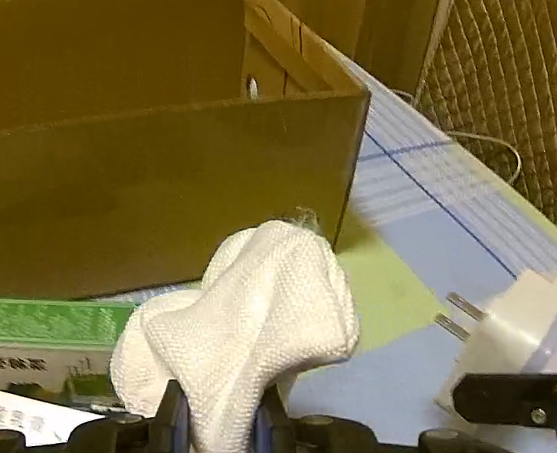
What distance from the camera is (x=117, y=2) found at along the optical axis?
1.410ft

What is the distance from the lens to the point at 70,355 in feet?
0.832

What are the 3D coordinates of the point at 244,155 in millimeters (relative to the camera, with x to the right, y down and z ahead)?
(-19, -39, 312)

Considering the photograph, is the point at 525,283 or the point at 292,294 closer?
the point at 292,294

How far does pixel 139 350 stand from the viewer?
0.148 meters

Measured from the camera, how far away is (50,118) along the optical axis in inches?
18.70

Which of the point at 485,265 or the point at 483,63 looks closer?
the point at 485,265

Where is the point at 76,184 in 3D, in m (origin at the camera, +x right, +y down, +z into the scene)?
(-0.104, -0.023, 0.283)

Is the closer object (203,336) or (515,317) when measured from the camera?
(203,336)

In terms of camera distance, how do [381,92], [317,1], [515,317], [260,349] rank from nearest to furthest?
[260,349]
[515,317]
[381,92]
[317,1]

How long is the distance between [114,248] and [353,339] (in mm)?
221

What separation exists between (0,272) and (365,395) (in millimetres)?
223

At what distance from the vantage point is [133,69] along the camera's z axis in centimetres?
47.6

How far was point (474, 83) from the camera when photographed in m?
0.978

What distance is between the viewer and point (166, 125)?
0.917 feet

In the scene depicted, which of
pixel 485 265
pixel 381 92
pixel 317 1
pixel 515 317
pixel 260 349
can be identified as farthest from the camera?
pixel 317 1

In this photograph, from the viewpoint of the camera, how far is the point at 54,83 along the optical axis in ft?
1.495

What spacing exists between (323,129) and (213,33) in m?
0.213

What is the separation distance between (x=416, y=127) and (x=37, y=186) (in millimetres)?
399

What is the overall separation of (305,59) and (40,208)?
0.205 meters

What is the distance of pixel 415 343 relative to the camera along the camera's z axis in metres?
0.351

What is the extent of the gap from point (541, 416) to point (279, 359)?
0.097 m

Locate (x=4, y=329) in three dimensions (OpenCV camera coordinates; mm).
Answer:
(-132, 49, 251)
